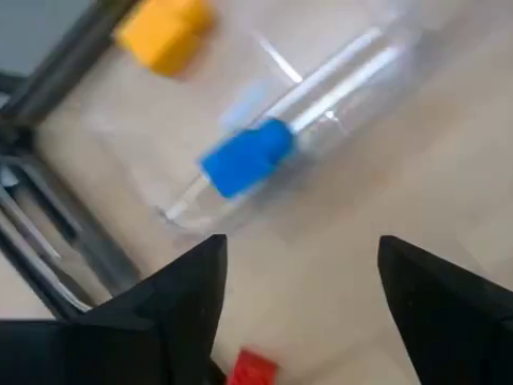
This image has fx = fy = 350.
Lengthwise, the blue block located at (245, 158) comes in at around 6.2 cm.
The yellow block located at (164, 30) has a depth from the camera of 21.4 cm.
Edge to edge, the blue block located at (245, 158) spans 3.4 cm.
